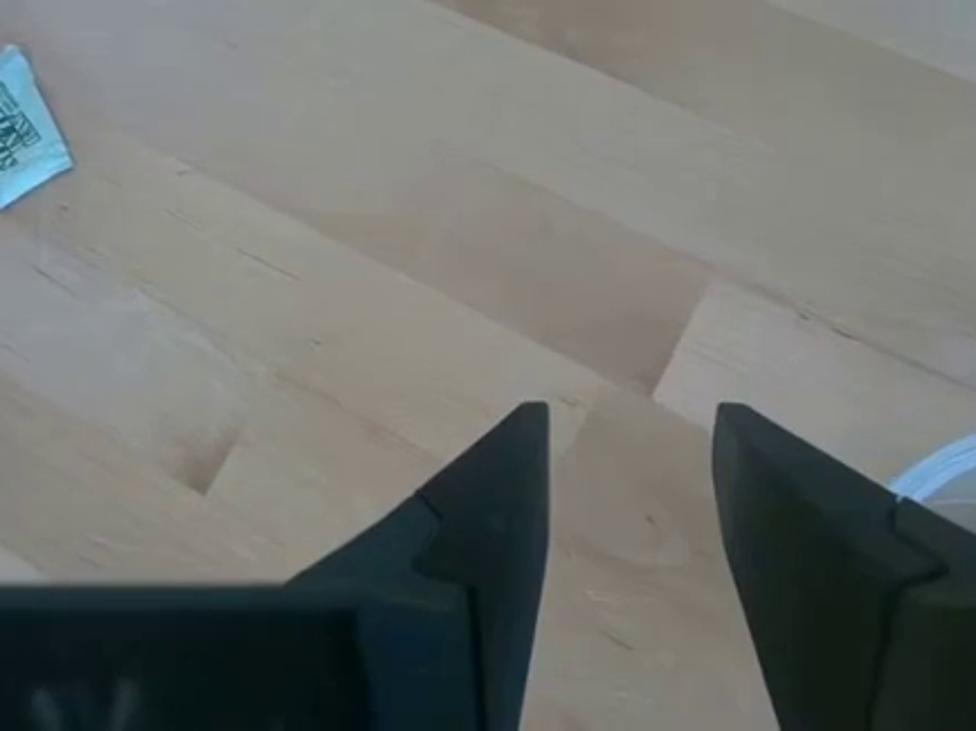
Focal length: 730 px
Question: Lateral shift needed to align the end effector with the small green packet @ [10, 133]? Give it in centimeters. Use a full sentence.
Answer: Measured left/right from the fingertips, the small green packet @ [10, 133] sits 22.2 centimeters to the left.

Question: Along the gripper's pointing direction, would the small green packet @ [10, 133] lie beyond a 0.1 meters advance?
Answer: Yep.

